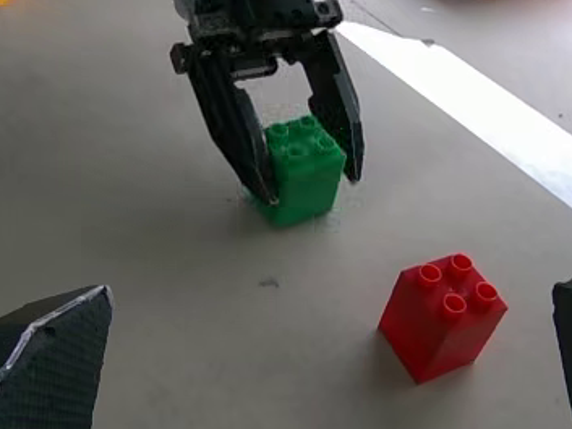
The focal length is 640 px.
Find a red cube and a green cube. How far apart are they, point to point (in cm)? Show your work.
Red cube: at (441, 314), depth ~ 23.3 cm
Green cube: at (308, 159), depth ~ 28.4 cm
Difference in the image plane ~ 7.8 cm
Depth difference = 28.4 - 23.3 = 5.1 cm
Distance = sqrt(difference in the image plane**2 + depth difference**2) = sqrt(7.8**2 + 5.1**2) = 9.3 cm
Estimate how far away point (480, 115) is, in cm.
39.1
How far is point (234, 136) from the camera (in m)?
0.283
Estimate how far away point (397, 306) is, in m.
0.253
